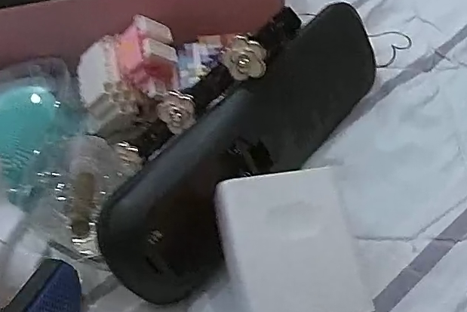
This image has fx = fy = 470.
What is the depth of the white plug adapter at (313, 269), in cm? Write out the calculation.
Actual span: about 4.0 cm
Endpoints: (232, 287), (360, 259)
Span in pixels = sqrt((360 - 232)^2 + (287 - 259)^2) = 131 px
Depth = focal length * actual span / span in pixels = 470 * 4.0 / 131 = 14.4 cm
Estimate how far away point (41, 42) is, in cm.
21.2
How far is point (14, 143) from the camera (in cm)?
17.1
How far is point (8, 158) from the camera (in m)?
0.168
